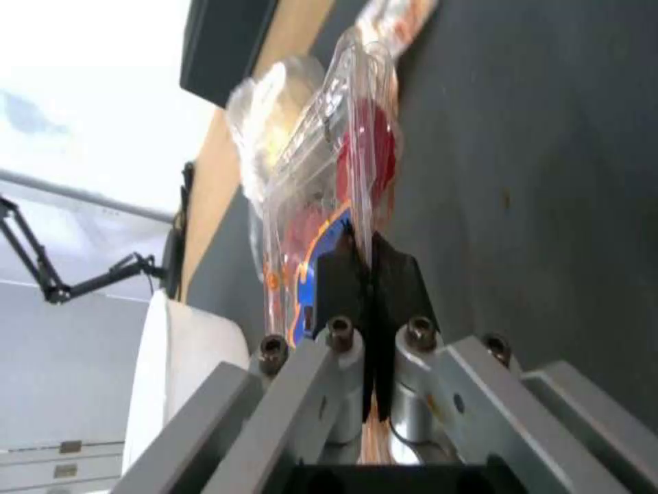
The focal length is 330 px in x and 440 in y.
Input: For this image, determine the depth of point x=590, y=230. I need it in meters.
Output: 0.119 m
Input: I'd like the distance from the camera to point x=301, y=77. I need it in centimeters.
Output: 25.7 cm
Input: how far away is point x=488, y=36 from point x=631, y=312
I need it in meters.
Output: 0.112 m
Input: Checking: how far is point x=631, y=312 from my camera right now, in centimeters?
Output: 10.7 cm
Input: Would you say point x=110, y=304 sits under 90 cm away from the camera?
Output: no
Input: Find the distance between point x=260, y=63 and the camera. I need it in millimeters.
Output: 479 mm
